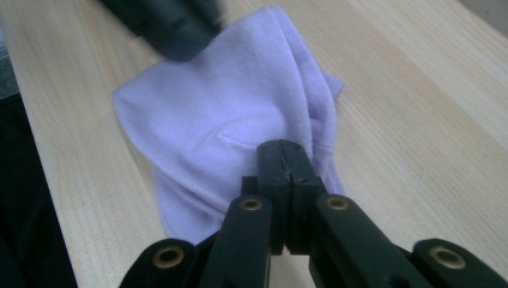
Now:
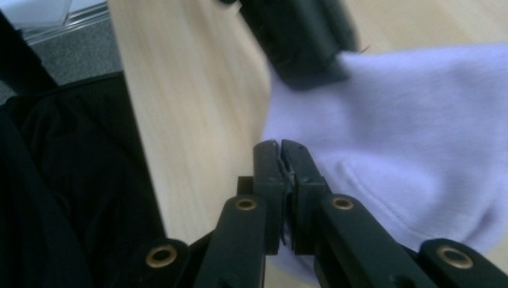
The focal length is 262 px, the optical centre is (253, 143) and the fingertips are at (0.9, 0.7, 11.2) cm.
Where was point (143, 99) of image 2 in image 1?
[32, 92]
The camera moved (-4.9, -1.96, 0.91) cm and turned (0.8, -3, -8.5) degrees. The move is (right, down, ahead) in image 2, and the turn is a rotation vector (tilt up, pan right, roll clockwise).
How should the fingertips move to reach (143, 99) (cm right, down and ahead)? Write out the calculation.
Match in image 1: (32, 92)
Lens distortion: small
With the camera's turn undone = (32, 92) rotated by (-0.8, 3, 8.5) degrees = (64, 68)
Shift in x = 64 - 143 = -79 px
Pixels from centre = 64 - 253 = -189 px
Depth = (focal length * move right - pixels from centre * move ahead) / shift = (262 * (-4.9) - (-189) * 0.91) / (-79) = (-1283.8 - (-171.99)) / (-79) = -1111.81 / (-79) = 14.1 cm
Right of the camera = (x - centre x) * depth / focal length = (143 - 253) * 14.1 / 262 = -5.9 cm
Down from the camera = (y - centre y) * depth / focal length = (99 - 143) * 14.1 / 262 = -2.4 cm
From the fingertips = (right, down, depth) - fingertips = (-5.9, -2.4, 14.1) - (0.9, 0.7, 11.2) = (-6.8, -3.1, 2.9) cm
Is that point where the fingertips would close? no
